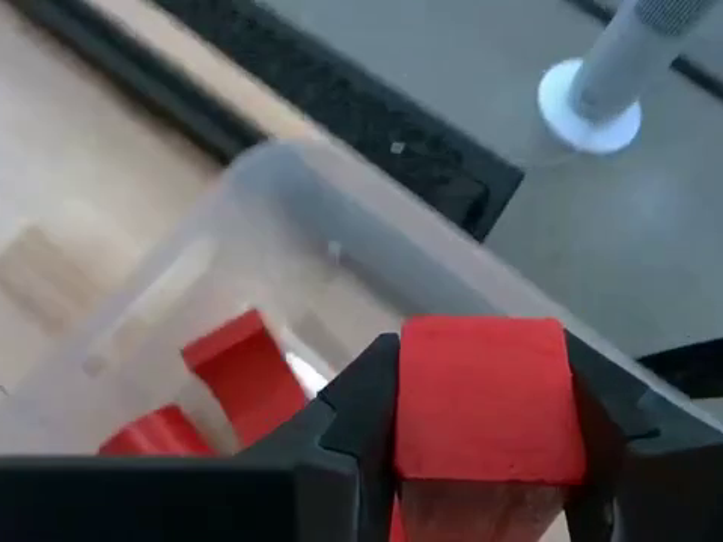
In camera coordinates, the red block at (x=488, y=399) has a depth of 7.9 centimetres.
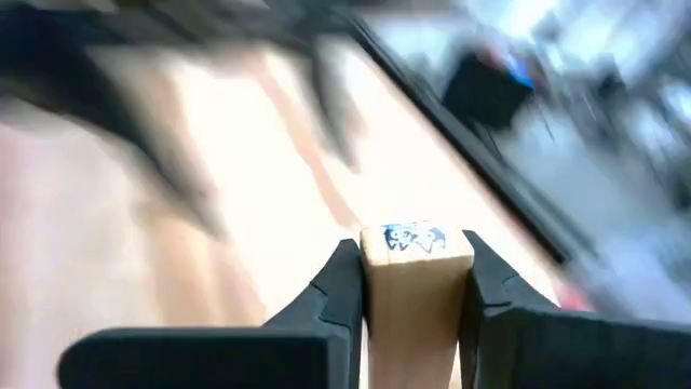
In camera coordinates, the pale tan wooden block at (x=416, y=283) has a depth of 7.9 centimetres.
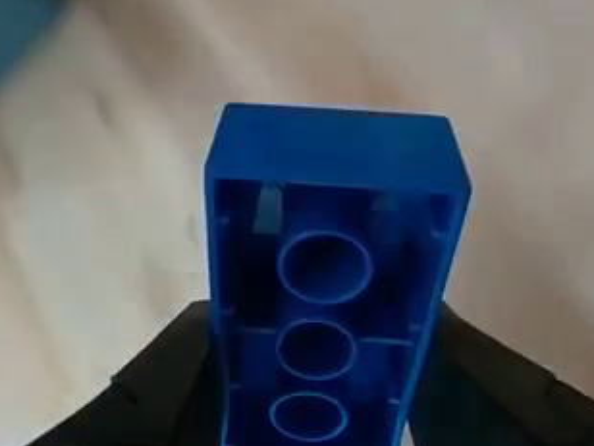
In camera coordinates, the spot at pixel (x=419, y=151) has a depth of 8.0 centimetres.
